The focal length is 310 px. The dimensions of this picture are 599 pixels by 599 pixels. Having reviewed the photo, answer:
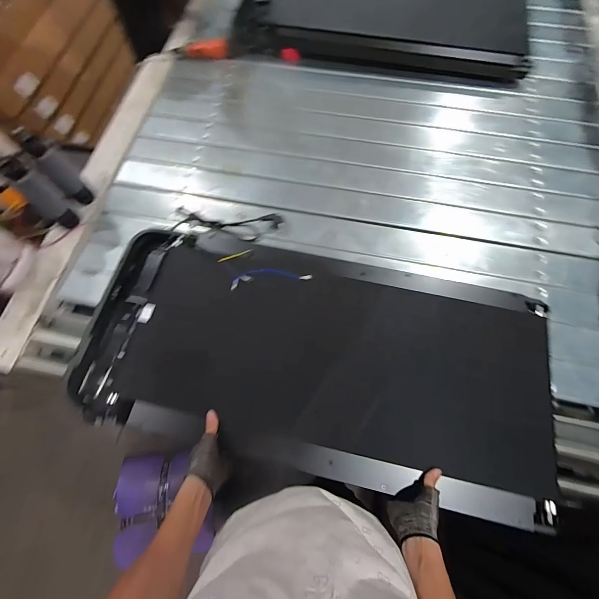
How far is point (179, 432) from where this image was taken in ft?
2.158

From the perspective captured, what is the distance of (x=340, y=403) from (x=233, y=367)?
10.60 inches

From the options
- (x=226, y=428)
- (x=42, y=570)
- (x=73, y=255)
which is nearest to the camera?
(x=226, y=428)

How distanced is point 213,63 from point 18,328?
107.3 centimetres

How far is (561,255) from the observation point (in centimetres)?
81.6

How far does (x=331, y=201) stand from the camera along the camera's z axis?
3.027 feet

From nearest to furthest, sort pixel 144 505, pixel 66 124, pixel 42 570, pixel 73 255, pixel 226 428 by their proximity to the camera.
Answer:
1. pixel 226 428
2. pixel 73 255
3. pixel 144 505
4. pixel 42 570
5. pixel 66 124

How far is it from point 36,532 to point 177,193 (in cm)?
147.6

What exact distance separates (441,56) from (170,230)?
3.708ft

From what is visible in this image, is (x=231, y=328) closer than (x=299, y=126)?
Yes

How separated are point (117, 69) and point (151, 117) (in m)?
0.941

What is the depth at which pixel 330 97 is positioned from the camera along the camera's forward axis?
1.016 meters

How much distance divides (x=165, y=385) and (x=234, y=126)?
850 millimetres

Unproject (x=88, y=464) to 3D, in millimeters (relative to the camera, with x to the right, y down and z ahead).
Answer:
(-915, 715, 1331)

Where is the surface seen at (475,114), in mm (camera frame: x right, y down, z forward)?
(588, -617, 1022)

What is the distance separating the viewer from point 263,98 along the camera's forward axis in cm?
101.9

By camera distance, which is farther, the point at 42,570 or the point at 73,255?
the point at 42,570

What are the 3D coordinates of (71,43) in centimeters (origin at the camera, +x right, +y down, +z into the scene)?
(-106.6, -119.4, 143.1)

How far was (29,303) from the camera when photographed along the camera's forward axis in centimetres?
80.6

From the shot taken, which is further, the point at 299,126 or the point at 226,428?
the point at 299,126

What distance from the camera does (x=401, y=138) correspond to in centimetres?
102.7

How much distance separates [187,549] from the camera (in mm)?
454

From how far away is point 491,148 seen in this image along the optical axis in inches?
39.73
